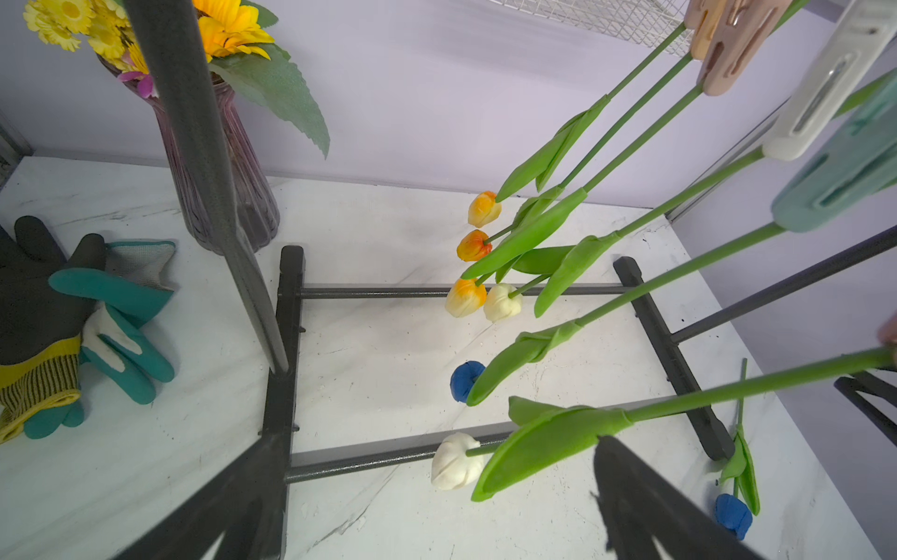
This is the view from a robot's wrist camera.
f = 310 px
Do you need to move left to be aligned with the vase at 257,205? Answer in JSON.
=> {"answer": true}
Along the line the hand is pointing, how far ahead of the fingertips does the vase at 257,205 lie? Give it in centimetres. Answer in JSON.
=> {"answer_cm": 31.2}
